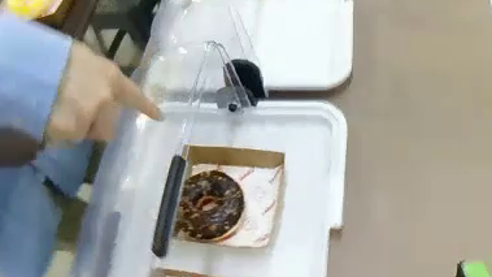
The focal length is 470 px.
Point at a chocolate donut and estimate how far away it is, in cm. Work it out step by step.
Pixel: (212, 204)
Opposite edges: (204, 239), (218, 170)
Size in the image = sqrt((218 - 204)^2 + (239 - 170)^2) = 70 px
True size ≈ 9.2 cm
Distance from the camera = focal length * true size / size in the image = 470 * 9.2 / 70 = 61.8 cm
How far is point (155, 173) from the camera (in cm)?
64.0
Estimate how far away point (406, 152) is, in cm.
61.2
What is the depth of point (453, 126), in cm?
62.0
